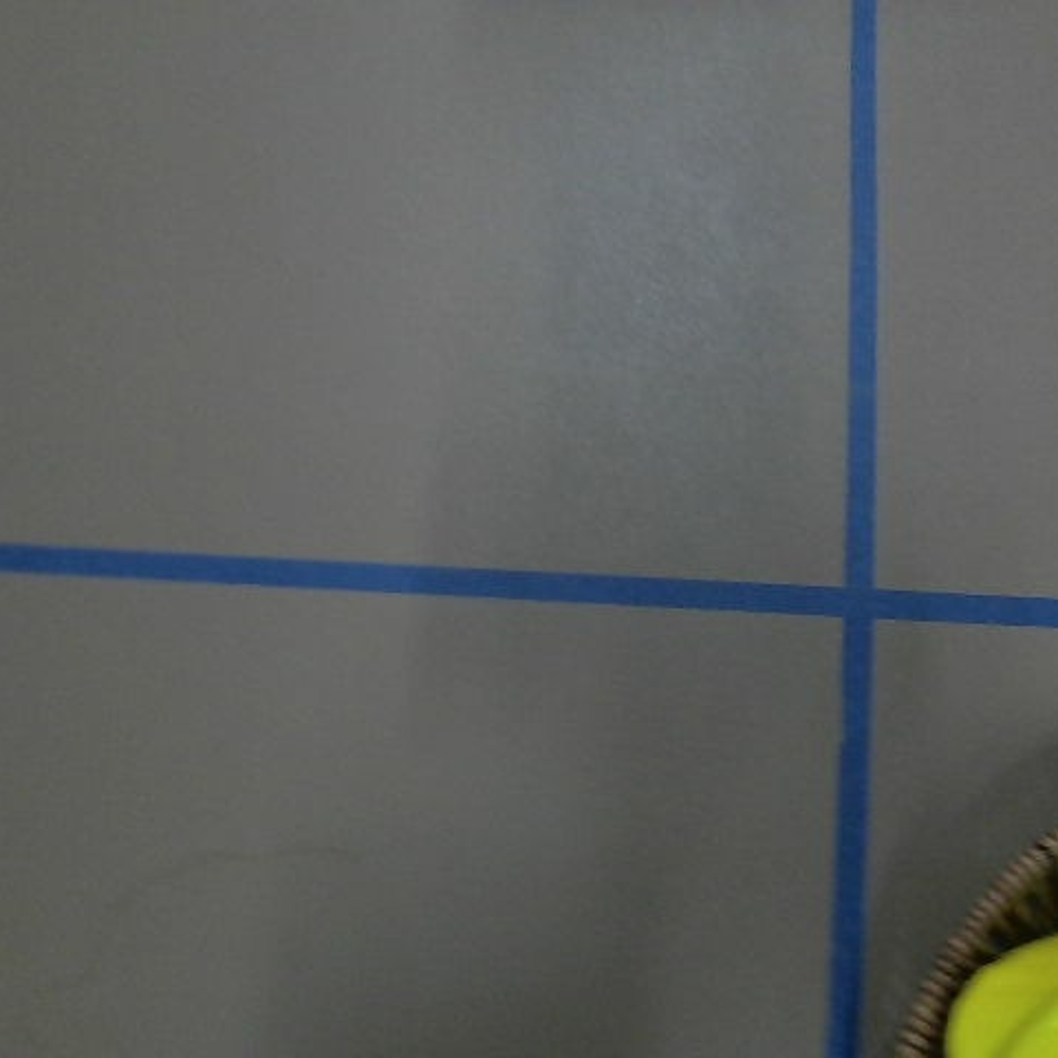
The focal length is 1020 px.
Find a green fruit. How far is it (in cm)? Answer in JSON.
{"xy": [1015, 986], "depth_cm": 26.6}
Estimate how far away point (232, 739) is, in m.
0.331
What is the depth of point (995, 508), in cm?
35.2
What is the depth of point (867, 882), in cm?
31.9
